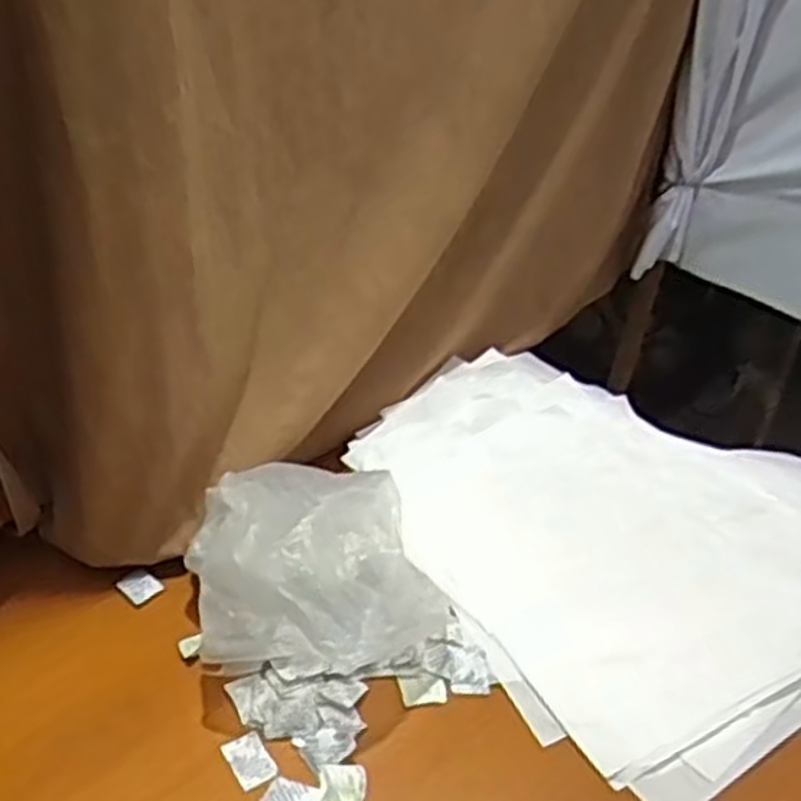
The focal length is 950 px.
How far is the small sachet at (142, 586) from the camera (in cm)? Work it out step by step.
Endpoints: (124, 598), (155, 575)
Physical size ≈ 3.3 cm
Size in the image = √((155 - 124)² + (598 - 575)²) = 39 px
Distance from the camera = focal length · physical size / size in the image = 950 · 3.3 / 39 = 80.4 cm
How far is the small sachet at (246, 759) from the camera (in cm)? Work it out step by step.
Endpoints: (237, 737), (264, 785)
Physical size ≈ 4.0 cm
Size in the image = √((264 - 237)² + (785 - 737)²) = 55 px
Distance from the camera = focal length · physical size / size in the image = 950 · 4.0 / 55 = 69.1 cm
